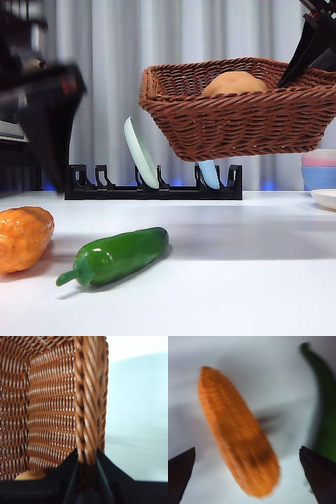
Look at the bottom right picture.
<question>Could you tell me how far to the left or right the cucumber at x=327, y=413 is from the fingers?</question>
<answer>right 95 mm</answer>
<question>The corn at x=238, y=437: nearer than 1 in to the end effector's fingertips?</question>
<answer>yep</answer>
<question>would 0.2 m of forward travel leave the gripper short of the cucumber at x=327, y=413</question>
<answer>nope</answer>
